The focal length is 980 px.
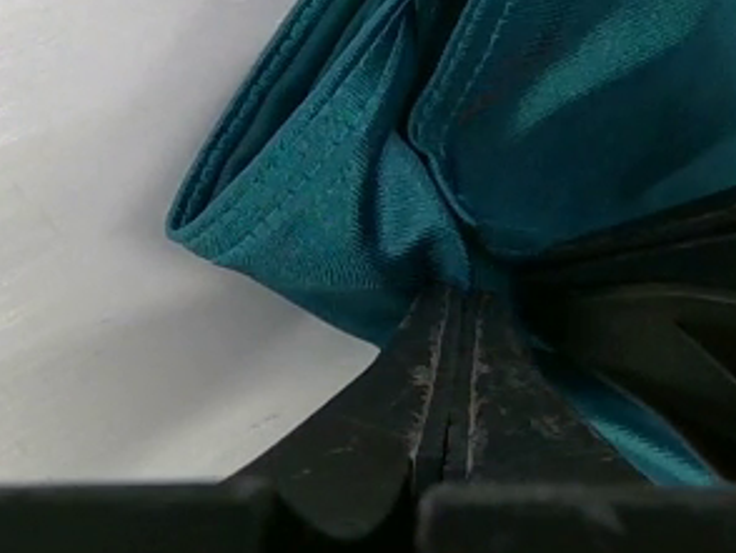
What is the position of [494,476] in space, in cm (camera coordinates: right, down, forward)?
(1.0, 1.6, 7.9)

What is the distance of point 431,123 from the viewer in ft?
0.49

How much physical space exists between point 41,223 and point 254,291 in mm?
34

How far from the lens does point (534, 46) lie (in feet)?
0.49

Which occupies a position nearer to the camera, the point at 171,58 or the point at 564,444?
the point at 564,444

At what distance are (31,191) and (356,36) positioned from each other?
53 millimetres

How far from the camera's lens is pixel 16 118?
0.15 metres

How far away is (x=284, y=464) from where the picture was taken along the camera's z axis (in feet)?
0.28

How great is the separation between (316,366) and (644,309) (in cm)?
6.2

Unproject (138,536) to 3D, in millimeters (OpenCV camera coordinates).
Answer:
(-8, 9, 35)

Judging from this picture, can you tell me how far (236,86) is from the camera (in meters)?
0.15

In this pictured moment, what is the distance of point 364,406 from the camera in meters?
0.10

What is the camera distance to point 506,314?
0.13 meters

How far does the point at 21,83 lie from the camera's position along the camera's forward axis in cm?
14.6

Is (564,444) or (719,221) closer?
(564,444)

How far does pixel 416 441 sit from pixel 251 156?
2.93 inches

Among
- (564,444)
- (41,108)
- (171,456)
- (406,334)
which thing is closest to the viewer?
(564,444)

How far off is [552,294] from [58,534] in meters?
0.13

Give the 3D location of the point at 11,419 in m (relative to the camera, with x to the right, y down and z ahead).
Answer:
(-0.055, 0.022, 0.162)

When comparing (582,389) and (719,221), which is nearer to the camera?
(719,221)

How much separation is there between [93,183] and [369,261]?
4.3 centimetres

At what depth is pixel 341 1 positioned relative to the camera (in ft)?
0.49

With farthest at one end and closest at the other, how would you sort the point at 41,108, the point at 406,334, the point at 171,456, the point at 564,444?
1. the point at 171,456
2. the point at 41,108
3. the point at 406,334
4. the point at 564,444
